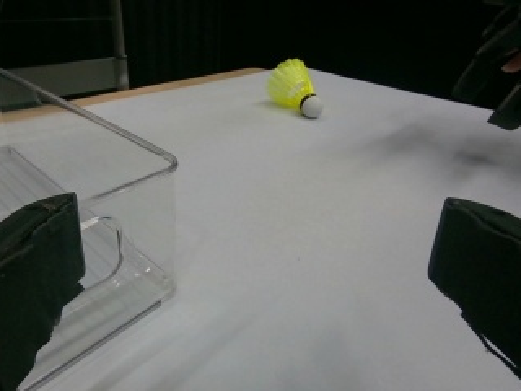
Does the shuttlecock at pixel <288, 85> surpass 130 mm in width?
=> no
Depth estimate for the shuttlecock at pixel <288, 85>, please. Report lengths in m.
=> About 0.459 m from the camera.
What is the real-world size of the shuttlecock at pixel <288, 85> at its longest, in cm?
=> My estimate is 7.5 cm.
